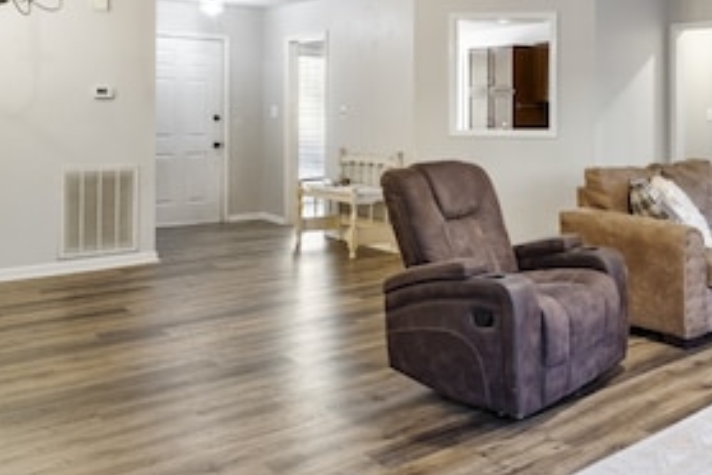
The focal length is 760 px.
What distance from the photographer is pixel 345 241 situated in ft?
25.4

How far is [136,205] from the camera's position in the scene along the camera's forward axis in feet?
22.8

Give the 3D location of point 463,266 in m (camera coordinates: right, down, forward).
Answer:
(0.49, 0.13, 3.43)

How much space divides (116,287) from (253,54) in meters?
4.01

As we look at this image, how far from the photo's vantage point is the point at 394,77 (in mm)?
7105

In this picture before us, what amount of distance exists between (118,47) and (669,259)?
4.79m

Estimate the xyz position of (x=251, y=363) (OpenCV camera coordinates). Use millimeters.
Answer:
(-496, 624, 4302)

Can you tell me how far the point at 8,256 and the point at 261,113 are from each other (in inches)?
142

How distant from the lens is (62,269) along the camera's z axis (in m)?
6.73

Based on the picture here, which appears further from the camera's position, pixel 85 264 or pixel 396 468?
pixel 85 264

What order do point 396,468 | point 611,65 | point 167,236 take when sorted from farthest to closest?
point 167,236, point 611,65, point 396,468

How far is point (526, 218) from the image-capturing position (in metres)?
6.60

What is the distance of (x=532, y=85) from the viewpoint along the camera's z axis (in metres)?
6.88

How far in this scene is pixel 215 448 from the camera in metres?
3.31

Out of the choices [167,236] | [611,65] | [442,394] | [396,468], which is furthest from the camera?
[167,236]

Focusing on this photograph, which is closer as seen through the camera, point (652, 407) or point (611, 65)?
point (652, 407)

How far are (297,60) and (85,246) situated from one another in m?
3.19

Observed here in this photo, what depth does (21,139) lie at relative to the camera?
6468mm

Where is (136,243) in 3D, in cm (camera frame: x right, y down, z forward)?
(-176, 0, 703)

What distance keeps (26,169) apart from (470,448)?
4687 millimetres

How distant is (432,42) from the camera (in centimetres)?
662

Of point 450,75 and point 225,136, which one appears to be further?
point 225,136

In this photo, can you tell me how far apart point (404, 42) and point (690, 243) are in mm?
3627
